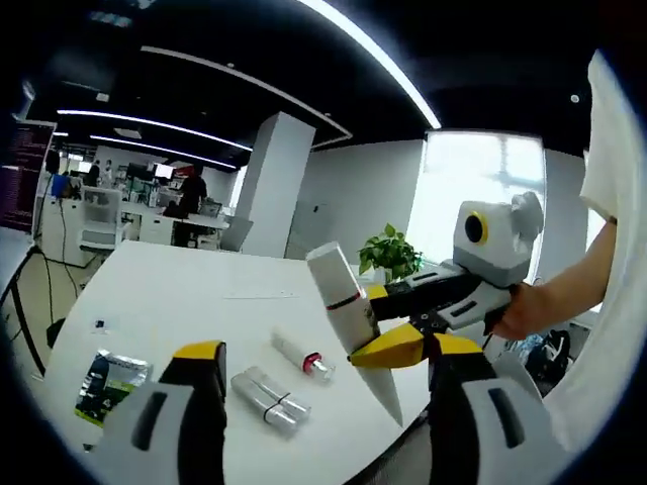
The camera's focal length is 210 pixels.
Which of these is closer to the viewer: the spot at pixel (x=297, y=298) or the spot at pixel (x=413, y=238)?
Answer: The spot at pixel (x=297, y=298)
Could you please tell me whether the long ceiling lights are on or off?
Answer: Switched on
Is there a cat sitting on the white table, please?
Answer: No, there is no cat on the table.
I'm trying to figure out if the spot at pixel (x=209, y=181) or the spot at pixel (x=254, y=224) is closer to the camera. Which?
Answer: The spot at pixel (x=254, y=224)
Depth-wise, which is further back, the point at (x=202, y=303) or the spot at pixel (x=342, y=231)?
Answer: The spot at pixel (x=342, y=231)
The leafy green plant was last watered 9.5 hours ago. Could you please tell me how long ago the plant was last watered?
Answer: The plant was last watered 9.5 hours ago.
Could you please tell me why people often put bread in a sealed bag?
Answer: A sealed bag helps keep bread from drying out and going stale.
From this vantage point, how far off is the spot at pixel (x=445, y=147)? (Unit: metres)
Answer: 2.30 m
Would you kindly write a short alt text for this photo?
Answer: A wide-angle view of yellow-tipped grippers over a white table in an office, with a leafy plant in the background.
